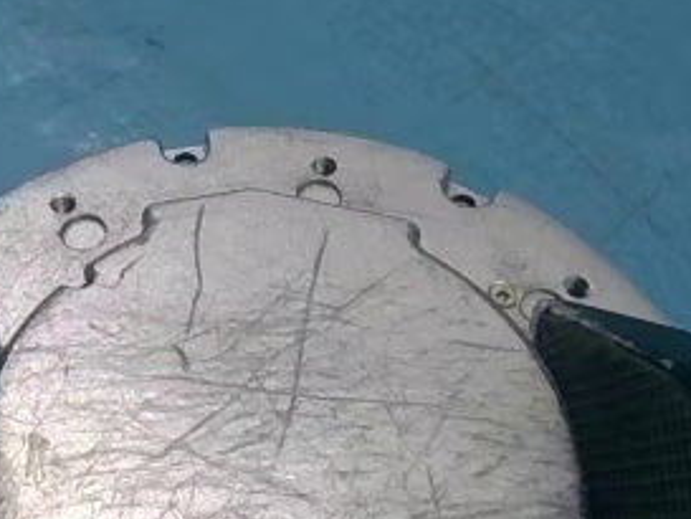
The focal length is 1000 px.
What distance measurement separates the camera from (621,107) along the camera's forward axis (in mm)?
212

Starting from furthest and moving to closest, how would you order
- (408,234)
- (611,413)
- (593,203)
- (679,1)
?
(679,1) → (593,203) → (408,234) → (611,413)

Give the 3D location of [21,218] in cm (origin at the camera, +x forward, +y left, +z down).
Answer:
(11.1, 3.7, -0.5)

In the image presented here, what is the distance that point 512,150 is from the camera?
0.198 meters

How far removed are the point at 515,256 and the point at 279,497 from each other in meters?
0.044

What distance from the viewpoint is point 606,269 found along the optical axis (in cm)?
12.0

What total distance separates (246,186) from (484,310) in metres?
0.031

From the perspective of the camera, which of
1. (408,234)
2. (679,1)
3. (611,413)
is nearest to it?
(611,413)

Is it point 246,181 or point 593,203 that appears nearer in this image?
point 246,181

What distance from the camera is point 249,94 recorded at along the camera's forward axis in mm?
195

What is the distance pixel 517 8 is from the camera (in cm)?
22.8

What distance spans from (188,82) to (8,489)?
0.121 metres

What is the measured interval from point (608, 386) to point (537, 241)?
30 millimetres

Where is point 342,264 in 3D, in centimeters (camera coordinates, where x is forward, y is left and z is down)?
(10.8, 0.0, 0.1)

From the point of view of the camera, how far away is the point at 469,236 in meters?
0.119

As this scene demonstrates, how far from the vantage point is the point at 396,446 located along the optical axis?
0.094 metres

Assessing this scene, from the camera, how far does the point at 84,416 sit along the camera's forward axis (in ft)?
0.300

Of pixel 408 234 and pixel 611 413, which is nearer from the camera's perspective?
pixel 611 413

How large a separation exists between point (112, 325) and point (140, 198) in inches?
0.84

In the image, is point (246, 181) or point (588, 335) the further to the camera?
point (246, 181)

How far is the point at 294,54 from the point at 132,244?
0.347ft

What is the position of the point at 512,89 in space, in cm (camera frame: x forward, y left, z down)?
(21.0, -3.3, -3.4)

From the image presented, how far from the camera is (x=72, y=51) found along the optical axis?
7.59 inches
